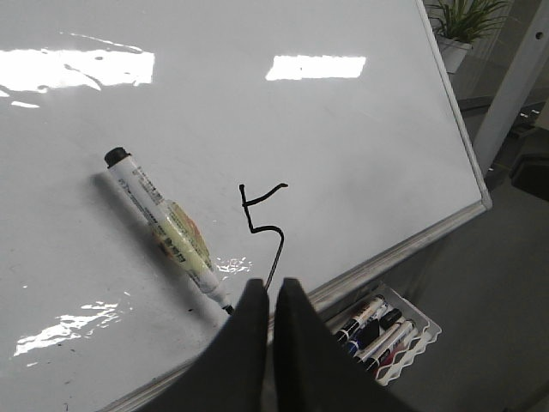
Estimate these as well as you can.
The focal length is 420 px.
Query: Which sits further from the lens, point (192, 259) or point (444, 182)?
Result: point (444, 182)
Query: Find the real distance, not the image one, between point (444, 182) and point (357, 54). Measure in inches. Roughly is fine.
Result: around 8 inches
Query: Say the depth of point (357, 54). Measure in inches. Roughly is fine.
Result: around 19 inches
Query: What is the Euclidean distance between point (456, 212) and point (480, 142) (inches)? Roughly is fine.
Result: around 6 inches
Query: Point (88, 57) and point (353, 256): distance (inches)? Roughly is fine.
Result: around 11 inches
Query: Depth estimate for point (456, 212), please. Measure in inches. Roughly is fine.
Result: around 23 inches
Query: Please tell me the depth of point (88, 57) as seen from the camera. Measure in inches. Roughly is fine.
Result: around 10 inches
Query: point (353, 256) vs point (480, 142), which is further away
Result: point (480, 142)
